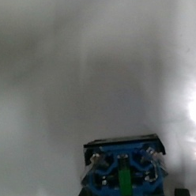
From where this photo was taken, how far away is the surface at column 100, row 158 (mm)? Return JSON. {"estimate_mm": 147}
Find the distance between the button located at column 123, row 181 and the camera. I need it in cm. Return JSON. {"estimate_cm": 13.9}
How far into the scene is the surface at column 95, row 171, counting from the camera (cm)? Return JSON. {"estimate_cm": 14.3}
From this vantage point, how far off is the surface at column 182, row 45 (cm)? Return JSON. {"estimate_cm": 16.7}
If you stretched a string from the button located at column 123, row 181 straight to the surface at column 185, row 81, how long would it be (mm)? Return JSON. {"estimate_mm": 66}
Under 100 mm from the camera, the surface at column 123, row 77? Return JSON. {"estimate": false}
